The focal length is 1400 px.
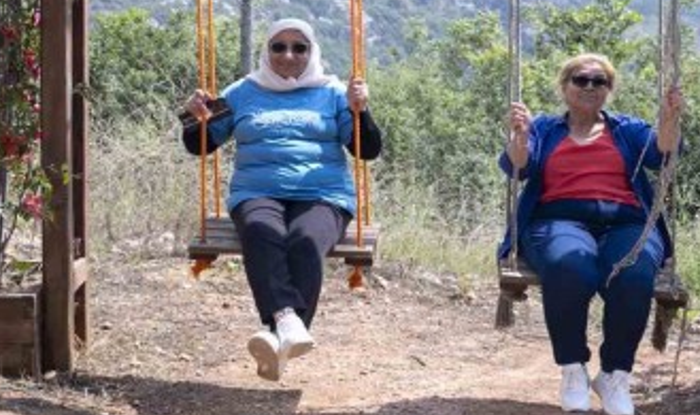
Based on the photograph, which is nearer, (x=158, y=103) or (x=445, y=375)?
(x=445, y=375)

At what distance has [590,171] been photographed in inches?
213

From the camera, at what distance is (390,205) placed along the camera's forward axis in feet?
31.4

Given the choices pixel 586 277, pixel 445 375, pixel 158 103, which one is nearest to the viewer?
pixel 586 277

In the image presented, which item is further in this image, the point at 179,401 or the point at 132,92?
the point at 132,92

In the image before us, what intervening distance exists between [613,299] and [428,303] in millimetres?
2447

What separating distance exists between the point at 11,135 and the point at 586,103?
2.22 m

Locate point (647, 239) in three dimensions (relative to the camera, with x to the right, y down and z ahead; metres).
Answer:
(1.11, 0.12, 5.18)

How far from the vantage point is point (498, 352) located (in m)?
6.51

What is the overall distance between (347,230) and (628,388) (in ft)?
4.20

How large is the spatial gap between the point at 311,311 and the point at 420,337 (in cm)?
149

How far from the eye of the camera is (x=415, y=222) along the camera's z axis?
359 inches

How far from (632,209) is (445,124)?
6874mm

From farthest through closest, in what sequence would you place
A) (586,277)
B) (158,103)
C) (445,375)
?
(158,103), (445,375), (586,277)

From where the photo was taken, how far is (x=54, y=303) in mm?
5409

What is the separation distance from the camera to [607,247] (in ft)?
17.2

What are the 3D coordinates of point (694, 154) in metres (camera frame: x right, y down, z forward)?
(2.84, -0.44, 11.43)

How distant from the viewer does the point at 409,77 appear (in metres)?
13.9

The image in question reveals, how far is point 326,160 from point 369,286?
216 cm

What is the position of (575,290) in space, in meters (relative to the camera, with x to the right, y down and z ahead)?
(0.82, 0.30, 5.08)

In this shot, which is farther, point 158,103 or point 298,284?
point 158,103

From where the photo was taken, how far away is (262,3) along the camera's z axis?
9171mm

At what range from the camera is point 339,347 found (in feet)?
21.2
